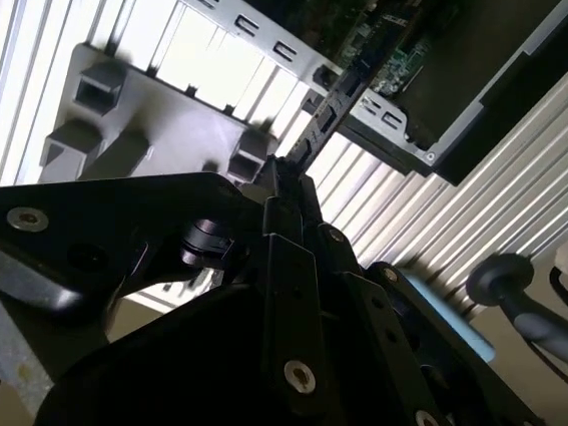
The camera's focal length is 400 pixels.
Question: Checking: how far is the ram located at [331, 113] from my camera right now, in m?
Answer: It's roughly 0.154 m from the lens.

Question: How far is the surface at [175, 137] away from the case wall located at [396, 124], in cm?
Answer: roughly 24.3 cm

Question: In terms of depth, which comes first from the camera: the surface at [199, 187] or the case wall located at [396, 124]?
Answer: The surface at [199, 187] is closer.

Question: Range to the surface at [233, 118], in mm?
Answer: That's 385 mm.

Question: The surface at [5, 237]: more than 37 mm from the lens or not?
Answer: yes

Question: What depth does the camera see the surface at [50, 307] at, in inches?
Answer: About 2.5 in.

